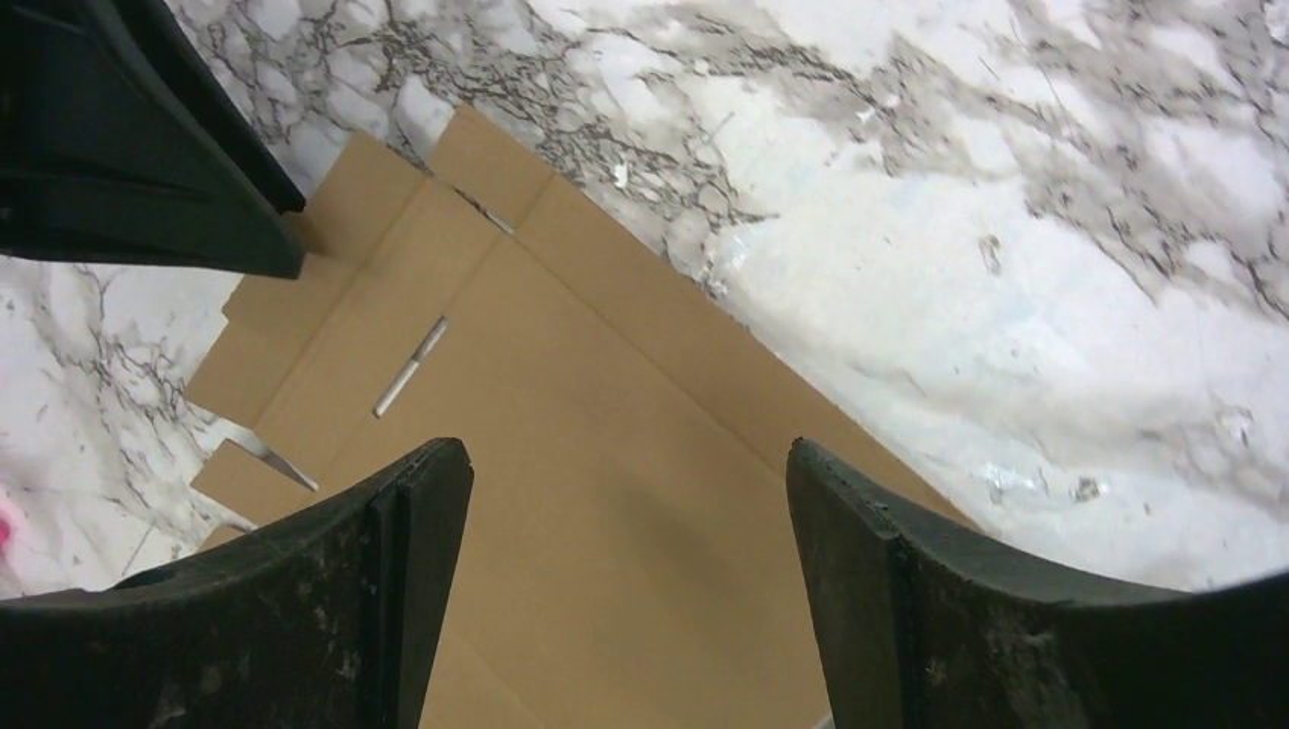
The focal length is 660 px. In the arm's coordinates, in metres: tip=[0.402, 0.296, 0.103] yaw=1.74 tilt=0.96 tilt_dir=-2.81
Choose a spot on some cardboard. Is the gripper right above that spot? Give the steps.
Cardboard: pixel (623, 409)
Where the gripper would land: (690, 437)
Gap right in the picture ≈ -0.024 m
Gap up in the picture ≈ 0.010 m
Picture right, in the arm's axes = (cos(yaw), sin(yaw)) = (cos(1.74), sin(1.74)) = (-0.168, 0.986)
Picture up, in the arm's axes = (-sin(yaw), cos(yaw)) = (-0.986, -0.168)
Move = gap right × picture right + gap up × picture up = -0.024 × (-0.168, 0.986) + 0.010 × (-0.986, -0.168) = (-0.006, -0.025) m
Target = tip + move = (0.402, 0.296) + (-0.006, -0.025) = (0.396, 0.271) m
Distance to move = √((-0.006)² + (-0.025)²) = 0.026 m
Lined up (within 0.02 m)? 0.026 ≥ 0.02, so no
